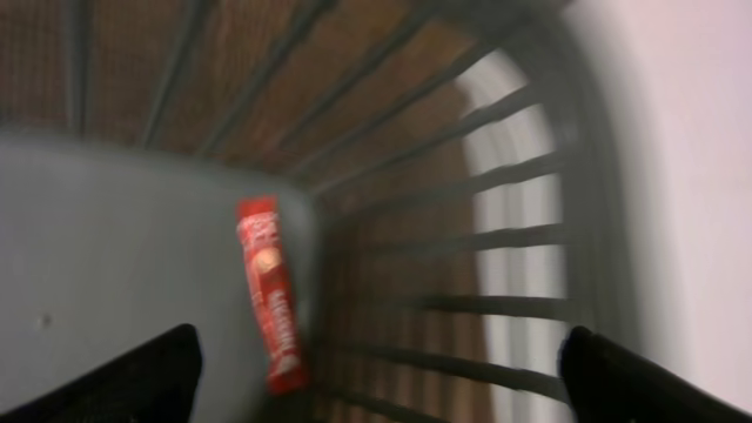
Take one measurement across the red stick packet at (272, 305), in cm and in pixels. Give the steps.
Actual size ≈ 15.6 cm
Edges: (254, 198), (288, 392)
Size in pixels = √((288 - 254)² + (392 - 198)²) = 197 px
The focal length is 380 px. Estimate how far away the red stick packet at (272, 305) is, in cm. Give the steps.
Distance = focal length × actual size / size in pixels = 380 × 15.6 / 197 = 30.1 cm
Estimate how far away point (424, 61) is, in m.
0.167
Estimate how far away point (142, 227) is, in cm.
25.9
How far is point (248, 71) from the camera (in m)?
0.181
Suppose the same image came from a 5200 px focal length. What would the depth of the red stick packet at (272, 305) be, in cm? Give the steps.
Distance = focal length × actual size / size in pixels = 5200 × 15.6 / 197 = 411.8 cm
